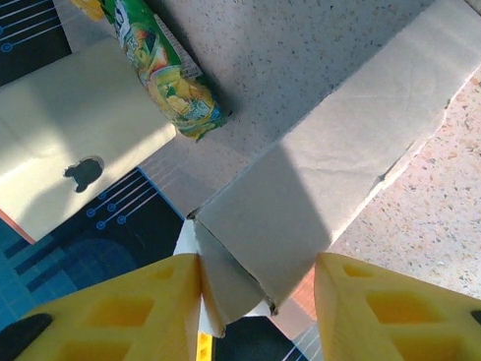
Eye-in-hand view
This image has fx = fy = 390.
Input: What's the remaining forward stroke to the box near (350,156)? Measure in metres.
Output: 0.024 m
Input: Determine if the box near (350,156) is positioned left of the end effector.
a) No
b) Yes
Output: a
